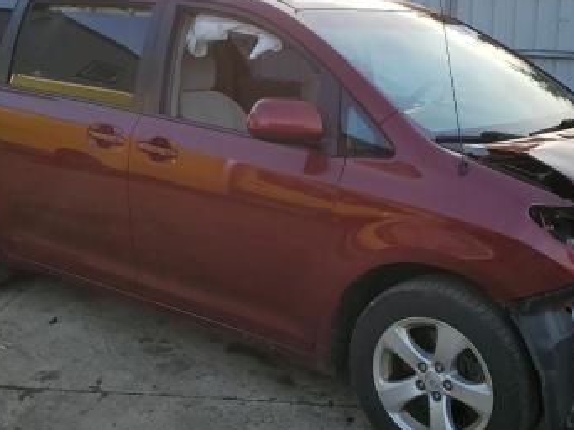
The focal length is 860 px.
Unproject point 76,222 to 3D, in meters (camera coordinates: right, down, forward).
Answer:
(-1.03, 0.04, 4.23)

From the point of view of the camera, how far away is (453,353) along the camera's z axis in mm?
3051

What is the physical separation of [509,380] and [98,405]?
180 cm

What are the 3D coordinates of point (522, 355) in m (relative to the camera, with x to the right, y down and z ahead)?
(0.81, 0.48, 2.92)

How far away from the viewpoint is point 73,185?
4169mm

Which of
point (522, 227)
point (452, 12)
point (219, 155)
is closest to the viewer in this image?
point (522, 227)

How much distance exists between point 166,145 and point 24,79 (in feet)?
3.85

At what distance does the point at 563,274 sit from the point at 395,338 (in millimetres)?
681

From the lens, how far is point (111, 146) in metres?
3.94

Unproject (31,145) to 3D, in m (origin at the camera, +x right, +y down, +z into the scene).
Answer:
(-1.28, -0.35, 4.32)

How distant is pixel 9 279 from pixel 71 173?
1295 mm

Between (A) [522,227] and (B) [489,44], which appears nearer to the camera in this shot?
(A) [522,227]

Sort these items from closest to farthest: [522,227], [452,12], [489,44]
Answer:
[522,227] → [489,44] → [452,12]

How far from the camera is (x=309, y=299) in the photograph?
3.42 meters

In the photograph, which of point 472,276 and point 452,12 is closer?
point 472,276

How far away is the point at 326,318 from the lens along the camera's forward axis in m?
3.39

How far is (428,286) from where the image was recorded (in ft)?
10.1

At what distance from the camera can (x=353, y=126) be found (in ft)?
10.8

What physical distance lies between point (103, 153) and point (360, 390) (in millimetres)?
1618

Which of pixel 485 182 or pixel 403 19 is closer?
pixel 485 182

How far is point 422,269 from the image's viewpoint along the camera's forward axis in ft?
10.3

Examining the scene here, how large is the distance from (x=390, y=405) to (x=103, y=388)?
1377 millimetres

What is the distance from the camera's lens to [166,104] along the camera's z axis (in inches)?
150
